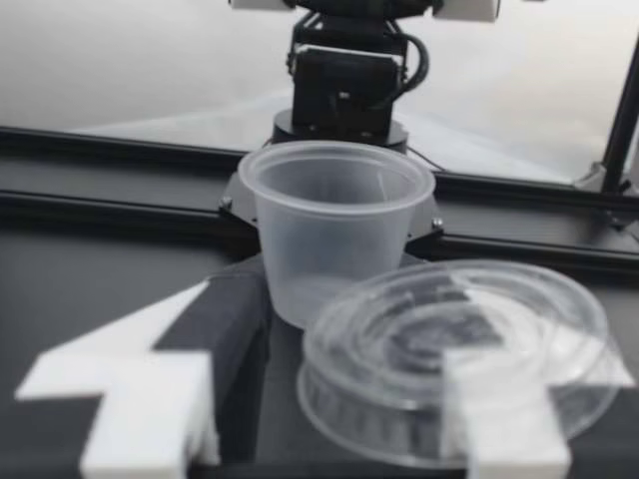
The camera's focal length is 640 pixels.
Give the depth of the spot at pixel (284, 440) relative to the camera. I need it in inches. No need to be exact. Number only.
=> 14
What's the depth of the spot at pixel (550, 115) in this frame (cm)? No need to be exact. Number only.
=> 78
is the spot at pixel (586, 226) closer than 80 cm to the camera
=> yes
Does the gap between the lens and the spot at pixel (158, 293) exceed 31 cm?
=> yes
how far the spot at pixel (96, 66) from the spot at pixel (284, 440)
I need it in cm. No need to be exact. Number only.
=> 61
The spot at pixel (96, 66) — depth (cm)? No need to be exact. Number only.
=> 79
